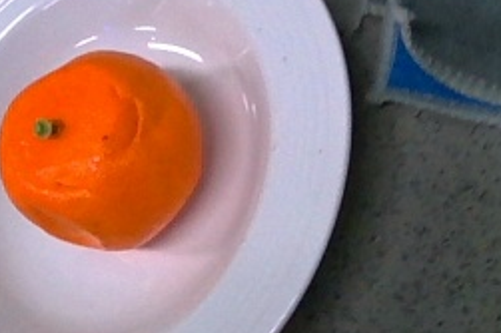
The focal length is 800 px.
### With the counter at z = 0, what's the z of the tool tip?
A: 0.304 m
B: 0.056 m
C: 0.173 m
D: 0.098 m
C: 0.173 m

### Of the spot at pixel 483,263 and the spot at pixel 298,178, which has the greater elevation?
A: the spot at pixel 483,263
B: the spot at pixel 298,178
B: the spot at pixel 298,178

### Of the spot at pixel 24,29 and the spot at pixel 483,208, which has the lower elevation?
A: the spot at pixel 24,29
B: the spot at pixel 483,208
B: the spot at pixel 483,208

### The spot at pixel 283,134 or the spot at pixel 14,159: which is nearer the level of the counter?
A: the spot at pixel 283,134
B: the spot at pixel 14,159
A: the spot at pixel 283,134

